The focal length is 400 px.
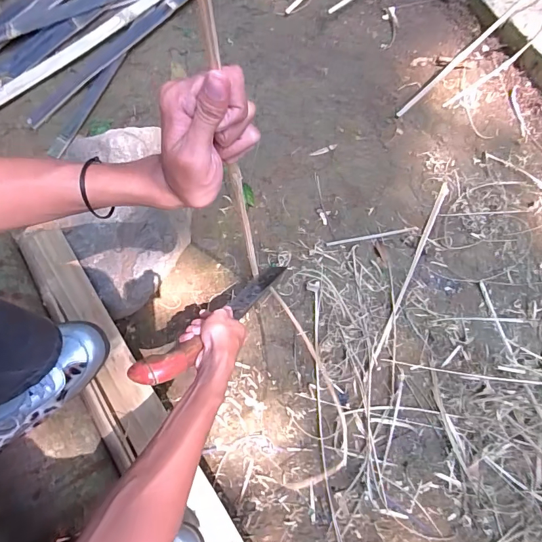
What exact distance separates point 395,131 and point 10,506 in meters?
0.91

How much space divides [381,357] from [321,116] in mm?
525

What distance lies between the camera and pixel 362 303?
0.80m

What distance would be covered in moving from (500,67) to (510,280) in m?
0.47

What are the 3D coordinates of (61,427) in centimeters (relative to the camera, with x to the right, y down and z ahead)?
(-27.2, 20.3, 52.2)

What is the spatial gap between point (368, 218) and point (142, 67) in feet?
1.98

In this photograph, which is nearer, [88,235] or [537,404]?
[88,235]

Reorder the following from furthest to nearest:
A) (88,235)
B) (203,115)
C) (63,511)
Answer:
1. (88,235)
2. (63,511)
3. (203,115)

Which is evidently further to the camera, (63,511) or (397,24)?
(397,24)

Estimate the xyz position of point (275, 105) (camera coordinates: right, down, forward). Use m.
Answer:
(0.009, -0.361, 0.880)

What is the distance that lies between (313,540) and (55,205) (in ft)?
2.33

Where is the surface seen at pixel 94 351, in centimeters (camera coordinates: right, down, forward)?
(-22.0, 10.0, 50.0)

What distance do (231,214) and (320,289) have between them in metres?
0.24

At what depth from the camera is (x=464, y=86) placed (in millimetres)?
895

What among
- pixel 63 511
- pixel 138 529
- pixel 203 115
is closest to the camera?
pixel 203 115

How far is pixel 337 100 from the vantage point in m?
0.89

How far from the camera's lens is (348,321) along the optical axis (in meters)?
0.79

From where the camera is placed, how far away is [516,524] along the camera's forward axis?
2.352ft

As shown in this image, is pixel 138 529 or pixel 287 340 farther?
pixel 287 340

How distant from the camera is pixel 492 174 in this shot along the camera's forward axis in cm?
86.5

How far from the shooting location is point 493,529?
0.72m

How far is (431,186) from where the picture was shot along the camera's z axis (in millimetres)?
858

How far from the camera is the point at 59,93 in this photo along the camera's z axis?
2.908 feet
